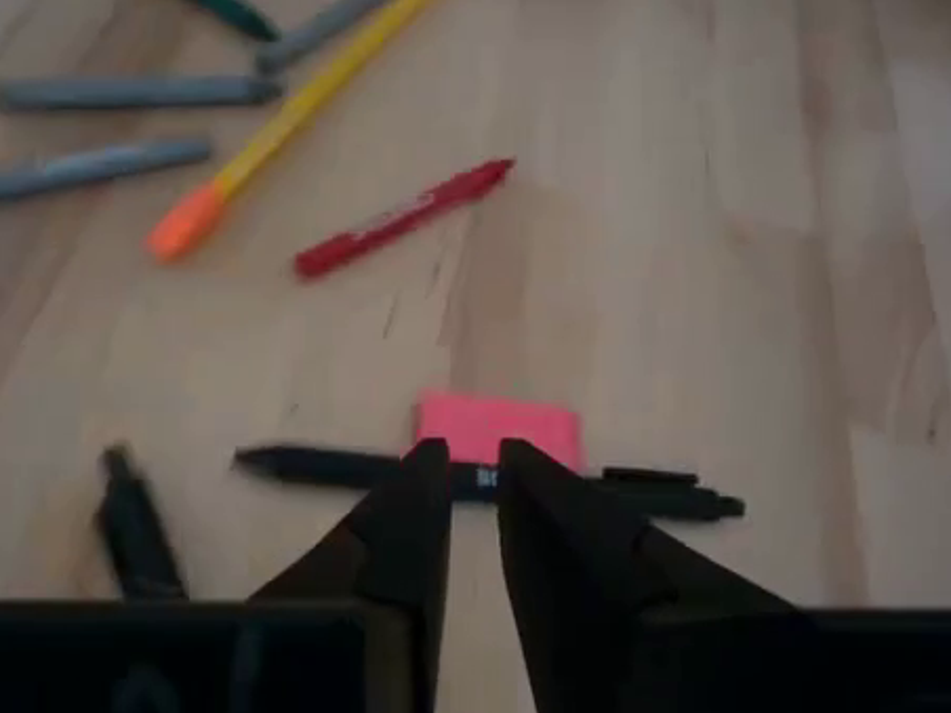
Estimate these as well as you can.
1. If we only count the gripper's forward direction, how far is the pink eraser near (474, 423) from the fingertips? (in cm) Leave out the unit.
7.8
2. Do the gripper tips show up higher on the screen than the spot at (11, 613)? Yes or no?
yes
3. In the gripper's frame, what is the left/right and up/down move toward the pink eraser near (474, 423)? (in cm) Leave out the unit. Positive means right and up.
[0.5, -2.7]
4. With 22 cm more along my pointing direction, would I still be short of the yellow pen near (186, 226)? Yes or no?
no
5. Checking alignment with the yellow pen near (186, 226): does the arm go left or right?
left
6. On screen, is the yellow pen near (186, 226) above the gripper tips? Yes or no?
yes
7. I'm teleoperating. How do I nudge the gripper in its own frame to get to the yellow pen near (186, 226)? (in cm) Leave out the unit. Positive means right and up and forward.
[-7.8, 2.5, 9.9]
